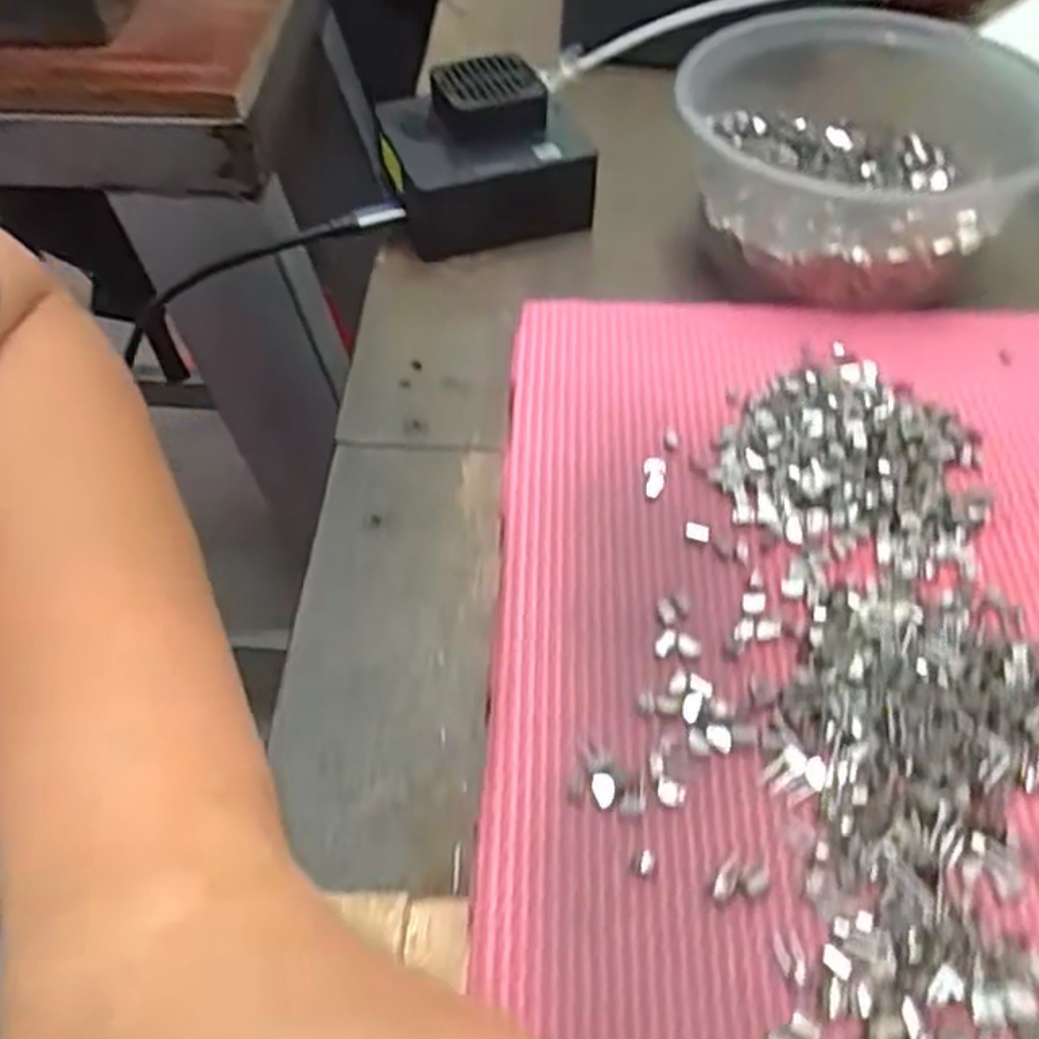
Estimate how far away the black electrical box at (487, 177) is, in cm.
40.0
